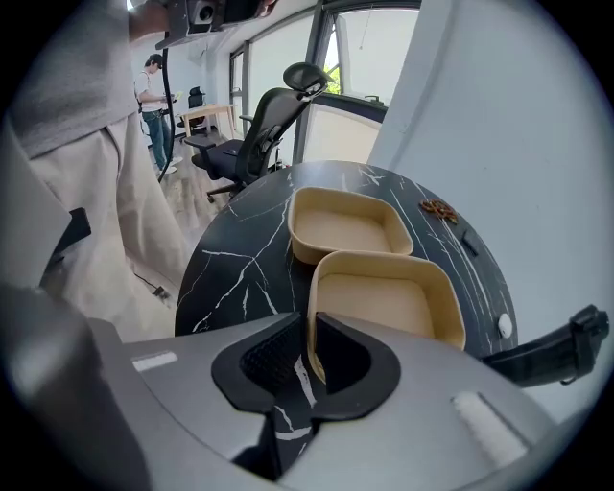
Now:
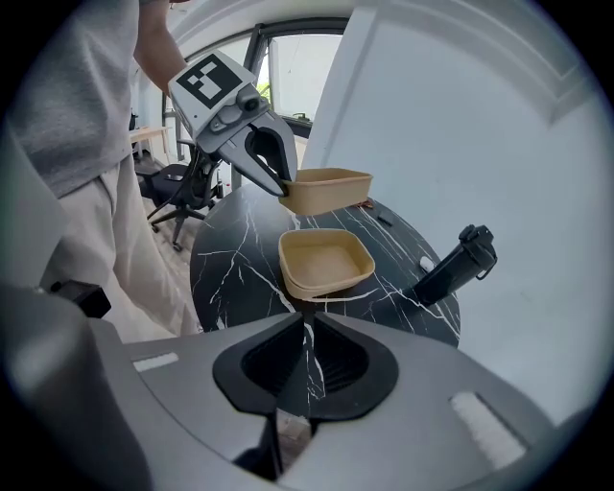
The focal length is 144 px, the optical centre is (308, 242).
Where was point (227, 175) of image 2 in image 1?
[288, 155]
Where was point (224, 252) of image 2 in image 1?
[236, 256]
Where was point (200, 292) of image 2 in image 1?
[187, 309]
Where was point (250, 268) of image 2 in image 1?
[264, 294]
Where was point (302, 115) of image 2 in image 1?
[375, 98]
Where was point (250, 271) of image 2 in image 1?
[263, 299]
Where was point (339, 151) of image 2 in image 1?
[419, 142]
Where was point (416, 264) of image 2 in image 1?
[495, 323]
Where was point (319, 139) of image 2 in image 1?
[398, 121]
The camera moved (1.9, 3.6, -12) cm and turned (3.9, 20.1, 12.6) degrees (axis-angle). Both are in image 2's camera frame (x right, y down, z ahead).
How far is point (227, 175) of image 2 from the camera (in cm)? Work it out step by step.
Match in image 1: (288, 155)
Lens distortion: too large to triangulate
Depth ≈ 146.1 cm
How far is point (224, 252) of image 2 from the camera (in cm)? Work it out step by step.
Match in image 1: (236, 256)
Lens distortion: too large to triangulate
Depth ≈ 25.1 cm
